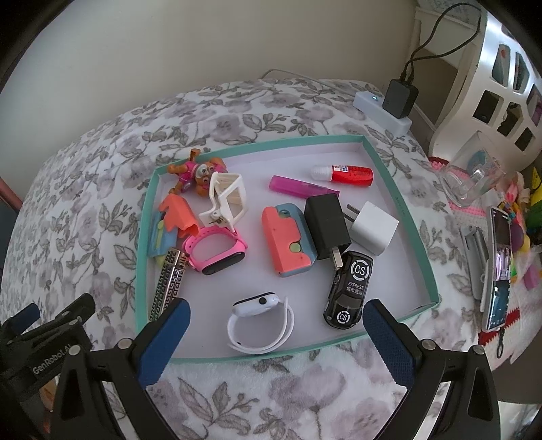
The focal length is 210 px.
measured depth of the power strip at (381, 112) (millimeters):
283
distance from camera to the white watch at (259, 322) (millimeters):
183
estimated depth of the orange-and-blue case at (173, 220) (millimeters):
196
the white charger at (373, 227) z distance from camera (millimeters):
187
viewer distance to the black charger at (327, 225) (millimeters):
176
3D dist the white charger at (373, 227) to the purple tube at (301, 186) (millimeters):
92
the tray at (418, 267) camera range (millimeters):
182
the white clip at (225, 198) distance from viewpoint (millimeters):
187
